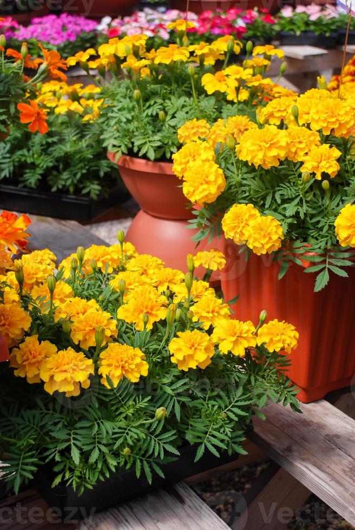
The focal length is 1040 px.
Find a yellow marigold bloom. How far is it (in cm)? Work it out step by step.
Pixel: (66, 372)
Edges: (40, 378), (93, 366)
Span in the image = √((93 - 40)² + (378 - 366)²) = 54 px
Physical span ≈ 5.4 cm
Distance from the camera = focal length × physical span / span in the image = 1040 × 5.4 / 54 = 104.0 cm
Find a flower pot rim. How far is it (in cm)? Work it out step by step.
Pixel: (142, 164)
Edges: (108, 157), (174, 173)
Span in the image = √((174 - 108)² + (173 - 157)²) = 68 px
Physical span ≈ 9.8 cm
Distance from the camera = focal length × physical span / span in the image = 1040 × 9.8 / 68 = 149.9 cm
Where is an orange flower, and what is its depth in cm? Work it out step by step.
Pixel: (54, 63)
Edges: (39, 42), (65, 80)
Span in the image = √((65 - 39)² + (80 - 42)²) = 46 px
Physical span ≈ 5.9 cm
Distance from the camera = focal length × physical span / span in the image = 1040 × 5.9 / 46 = 133.4 cm
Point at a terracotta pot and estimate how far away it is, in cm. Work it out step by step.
Pixel: (153, 187)
Edges: (109, 152), (190, 218)
Span in the image = √((190 - 109)² + (218 - 152)²) = 104 px
Physical span ≈ 15.4 cm
Distance from the camera = focal length × physical span / span in the image = 1040 × 15.4 / 104 = 154.0 cm
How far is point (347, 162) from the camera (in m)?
1.217
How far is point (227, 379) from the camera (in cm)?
112.3
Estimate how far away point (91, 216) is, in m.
1.802
